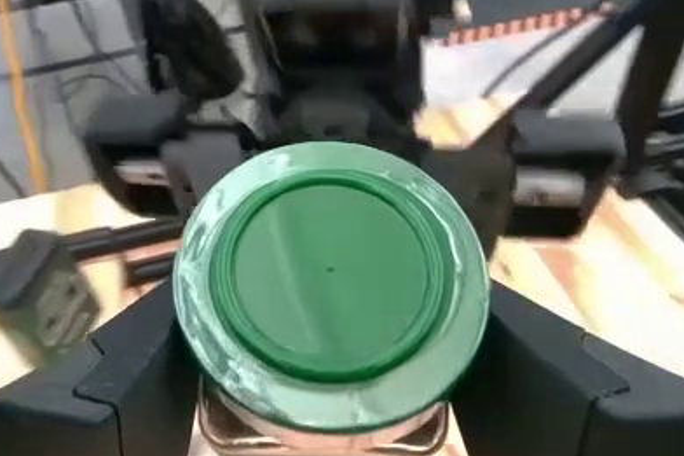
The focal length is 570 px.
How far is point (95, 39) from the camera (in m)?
2.594
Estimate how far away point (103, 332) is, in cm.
7.5
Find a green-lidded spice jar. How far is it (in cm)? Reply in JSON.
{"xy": [330, 266], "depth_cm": 7.8}
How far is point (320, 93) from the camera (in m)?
0.200
